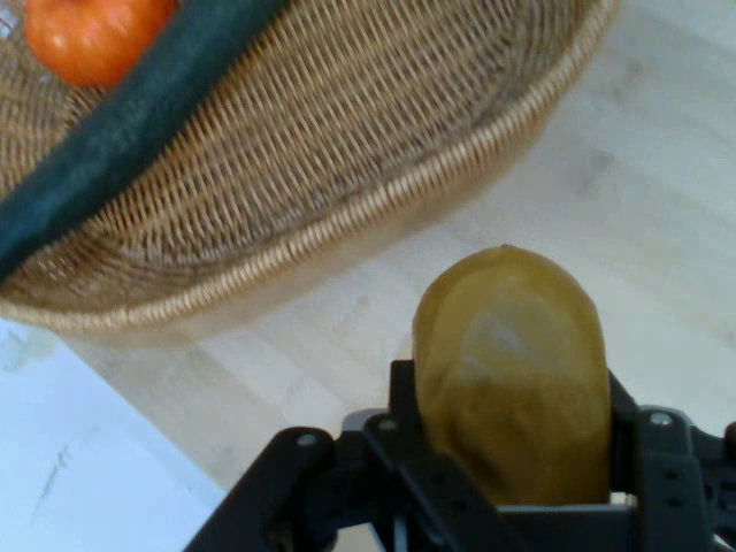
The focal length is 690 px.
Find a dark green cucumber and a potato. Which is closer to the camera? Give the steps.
Dark green cucumber: pixel (127, 125), depth ≈ 31.3 cm
Potato: pixel (512, 367), depth ≈ 14.6 cm
Depths: 14.6 < 31.3
Closer to the camera: potato
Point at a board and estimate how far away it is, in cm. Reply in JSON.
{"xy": [644, 173], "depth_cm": 31.6}
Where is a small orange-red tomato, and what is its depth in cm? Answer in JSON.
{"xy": [86, 36], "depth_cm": 35.4}
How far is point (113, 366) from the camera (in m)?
0.356
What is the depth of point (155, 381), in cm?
34.8
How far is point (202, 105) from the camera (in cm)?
37.6
